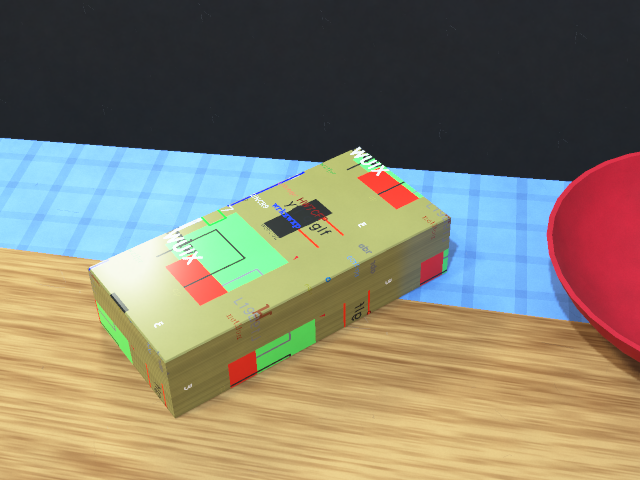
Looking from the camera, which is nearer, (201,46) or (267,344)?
(267,344)

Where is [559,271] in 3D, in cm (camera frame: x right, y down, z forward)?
(12.4, 1.6, 52.8)

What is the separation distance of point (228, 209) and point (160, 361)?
0.11m

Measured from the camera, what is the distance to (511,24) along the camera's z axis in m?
0.79

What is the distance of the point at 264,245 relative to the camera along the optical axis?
55.5cm

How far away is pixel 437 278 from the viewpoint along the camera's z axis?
59.5cm

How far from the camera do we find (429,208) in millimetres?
576

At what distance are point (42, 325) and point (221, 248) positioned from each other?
0.370 ft

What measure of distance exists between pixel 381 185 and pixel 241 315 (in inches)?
5.07

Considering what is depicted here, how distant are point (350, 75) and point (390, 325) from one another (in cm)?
33.0

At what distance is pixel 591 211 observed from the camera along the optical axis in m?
0.59

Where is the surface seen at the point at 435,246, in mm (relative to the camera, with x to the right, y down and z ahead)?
(65, 4, 576)

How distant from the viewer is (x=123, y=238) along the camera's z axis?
0.63 m

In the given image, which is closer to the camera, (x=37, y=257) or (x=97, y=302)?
(x=97, y=302)

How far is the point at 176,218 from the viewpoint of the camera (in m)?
0.64

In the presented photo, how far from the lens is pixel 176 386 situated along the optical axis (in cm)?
50.7

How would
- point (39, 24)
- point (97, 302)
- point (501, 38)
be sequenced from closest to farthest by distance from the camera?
point (97, 302)
point (501, 38)
point (39, 24)
